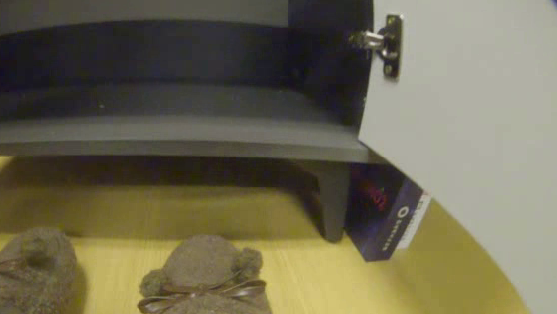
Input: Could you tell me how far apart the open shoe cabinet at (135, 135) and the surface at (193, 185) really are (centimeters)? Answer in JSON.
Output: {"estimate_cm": 17.9}
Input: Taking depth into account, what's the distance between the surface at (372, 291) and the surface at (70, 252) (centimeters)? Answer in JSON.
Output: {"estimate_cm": 27.9}
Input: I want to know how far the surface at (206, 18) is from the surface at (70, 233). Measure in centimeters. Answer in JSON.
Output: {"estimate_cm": 41.0}
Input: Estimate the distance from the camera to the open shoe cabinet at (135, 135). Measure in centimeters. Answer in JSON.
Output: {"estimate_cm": 21.8}
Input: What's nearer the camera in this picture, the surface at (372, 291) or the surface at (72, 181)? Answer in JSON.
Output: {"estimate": "surface at (372, 291)"}
